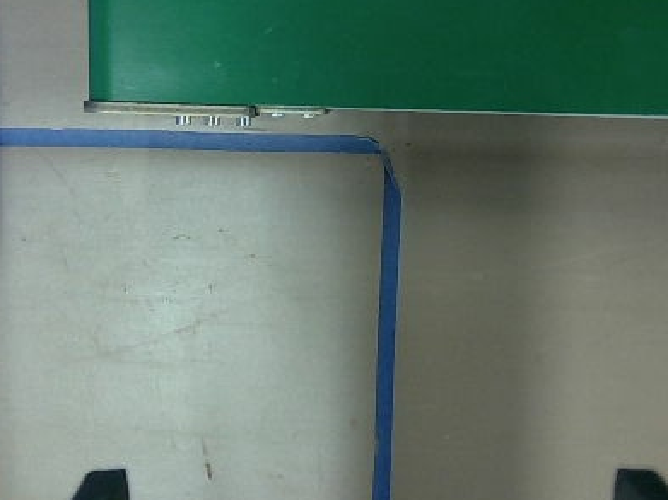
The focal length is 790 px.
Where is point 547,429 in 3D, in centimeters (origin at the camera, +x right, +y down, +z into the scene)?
(12.4, 10.4, 47.1)

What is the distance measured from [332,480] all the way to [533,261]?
0.570 feet

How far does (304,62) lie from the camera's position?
14.20 inches

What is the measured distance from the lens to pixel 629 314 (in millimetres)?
458

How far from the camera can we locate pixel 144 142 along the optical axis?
436 millimetres

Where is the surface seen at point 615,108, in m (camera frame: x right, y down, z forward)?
(0.130, -0.066, 0.365)

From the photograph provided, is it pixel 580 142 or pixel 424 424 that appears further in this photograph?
pixel 424 424

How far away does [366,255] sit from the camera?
45.0 cm

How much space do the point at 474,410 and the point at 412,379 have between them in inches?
1.59

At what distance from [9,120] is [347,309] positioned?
0.217 m

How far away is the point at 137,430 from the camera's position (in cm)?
46.9

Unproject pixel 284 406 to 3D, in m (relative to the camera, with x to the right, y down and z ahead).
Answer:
(-0.029, 0.091, 0.467)

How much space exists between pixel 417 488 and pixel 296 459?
74 mm

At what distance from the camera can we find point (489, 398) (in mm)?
467

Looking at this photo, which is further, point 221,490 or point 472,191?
point 221,490

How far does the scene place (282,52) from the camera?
360 millimetres

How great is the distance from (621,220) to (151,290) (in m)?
0.268

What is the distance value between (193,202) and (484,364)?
190 mm

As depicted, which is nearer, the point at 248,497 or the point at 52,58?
the point at 52,58

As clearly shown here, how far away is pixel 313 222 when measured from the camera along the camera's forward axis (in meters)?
0.446

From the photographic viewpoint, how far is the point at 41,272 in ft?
1.477
